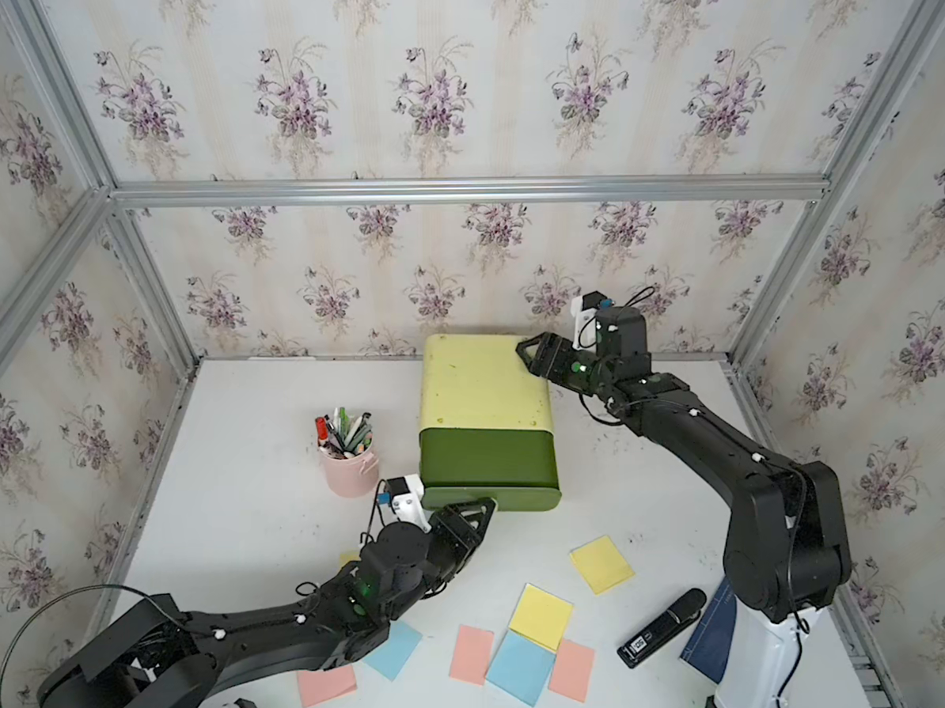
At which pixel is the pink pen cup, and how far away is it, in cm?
(354, 475), 96.2 cm
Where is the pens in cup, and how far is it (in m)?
(339, 433), 0.981 m
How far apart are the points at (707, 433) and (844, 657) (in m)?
0.519
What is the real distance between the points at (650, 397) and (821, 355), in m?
0.568
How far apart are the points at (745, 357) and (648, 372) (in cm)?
62.4
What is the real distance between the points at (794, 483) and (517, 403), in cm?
39.8
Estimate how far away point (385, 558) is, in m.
0.612
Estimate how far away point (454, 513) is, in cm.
73.8
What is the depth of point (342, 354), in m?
1.255
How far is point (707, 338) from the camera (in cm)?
126.0
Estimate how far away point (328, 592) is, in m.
0.637
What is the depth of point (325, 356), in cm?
125.4
